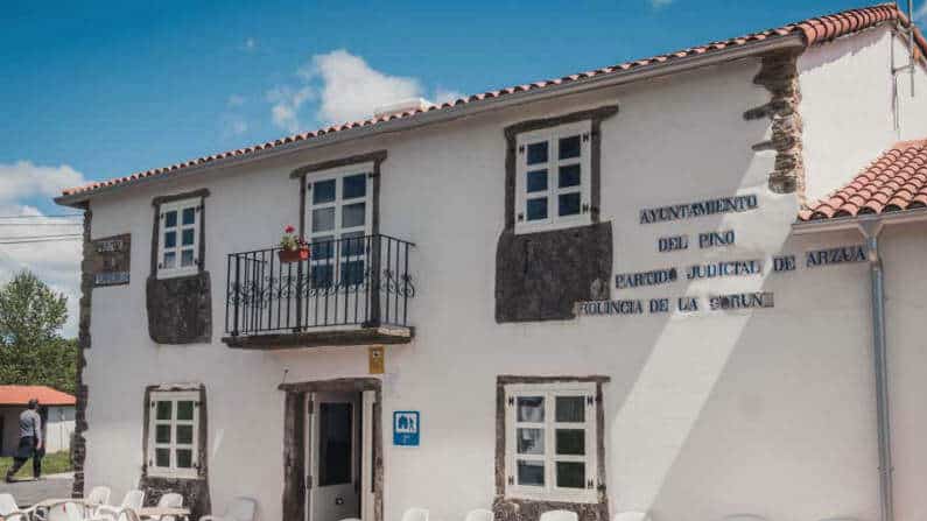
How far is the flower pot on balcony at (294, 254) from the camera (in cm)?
1057.8
